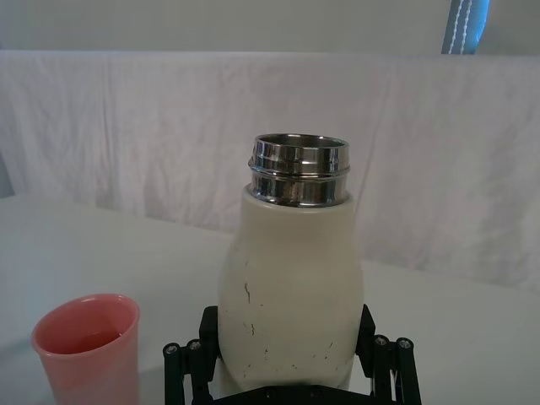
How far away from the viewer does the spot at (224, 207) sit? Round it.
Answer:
About 65 centimetres.
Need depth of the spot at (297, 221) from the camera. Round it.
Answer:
About 13 centimetres.
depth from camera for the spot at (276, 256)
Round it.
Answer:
About 13 centimetres.
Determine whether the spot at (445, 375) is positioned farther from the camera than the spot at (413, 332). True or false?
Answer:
False.
